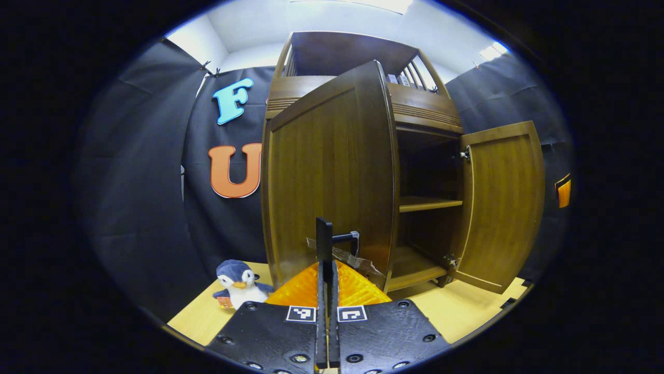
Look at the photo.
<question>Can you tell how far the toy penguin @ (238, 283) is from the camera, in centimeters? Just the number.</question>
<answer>28.6</answer>
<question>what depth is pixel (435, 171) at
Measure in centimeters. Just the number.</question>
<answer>48.8</answer>
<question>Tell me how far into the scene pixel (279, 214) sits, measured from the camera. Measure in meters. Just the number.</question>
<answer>0.291</answer>
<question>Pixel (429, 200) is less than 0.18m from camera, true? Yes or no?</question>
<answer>no</answer>
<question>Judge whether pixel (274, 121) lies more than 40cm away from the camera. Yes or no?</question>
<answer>no</answer>
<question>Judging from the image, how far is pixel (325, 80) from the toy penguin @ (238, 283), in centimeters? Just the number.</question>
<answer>57.8</answer>
